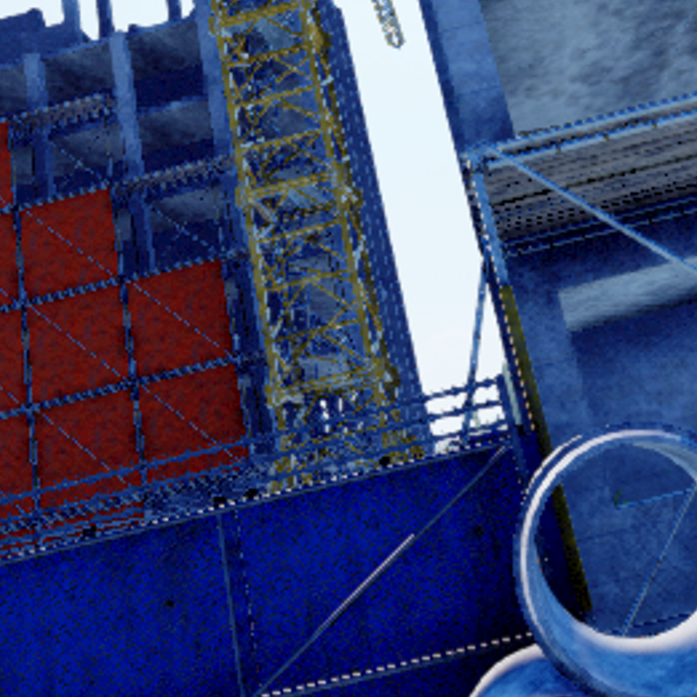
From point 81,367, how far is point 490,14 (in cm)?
2604

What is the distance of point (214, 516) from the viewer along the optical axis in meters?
5.99

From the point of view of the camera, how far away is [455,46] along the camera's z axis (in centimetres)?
938

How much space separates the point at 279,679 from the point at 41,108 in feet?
122

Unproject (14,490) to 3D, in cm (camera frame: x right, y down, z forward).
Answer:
(-1181, 467, 3412)

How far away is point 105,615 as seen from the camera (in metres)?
6.08

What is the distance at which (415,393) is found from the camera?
162ft

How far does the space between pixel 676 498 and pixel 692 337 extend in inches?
337

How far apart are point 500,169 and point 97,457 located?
29.4 m

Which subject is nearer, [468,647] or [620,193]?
[468,647]

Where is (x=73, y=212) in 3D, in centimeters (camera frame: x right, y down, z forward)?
(-1075, -568, 3499)

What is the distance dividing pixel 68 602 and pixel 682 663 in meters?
3.84

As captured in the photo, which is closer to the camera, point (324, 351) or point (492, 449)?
point (492, 449)

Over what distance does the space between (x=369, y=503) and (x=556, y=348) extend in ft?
12.3

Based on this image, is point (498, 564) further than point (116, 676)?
No

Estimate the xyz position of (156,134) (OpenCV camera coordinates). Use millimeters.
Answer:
(-8736, -10051, 39501)

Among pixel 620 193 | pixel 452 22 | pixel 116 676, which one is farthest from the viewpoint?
pixel 452 22

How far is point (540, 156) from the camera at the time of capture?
19.0 feet

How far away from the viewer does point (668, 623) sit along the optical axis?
833cm

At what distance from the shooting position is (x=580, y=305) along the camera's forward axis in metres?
13.4

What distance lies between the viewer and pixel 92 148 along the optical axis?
3978 centimetres

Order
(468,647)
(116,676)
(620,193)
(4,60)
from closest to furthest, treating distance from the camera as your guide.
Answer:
(468,647)
(116,676)
(620,193)
(4,60)

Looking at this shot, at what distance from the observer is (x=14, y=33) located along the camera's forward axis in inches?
1911
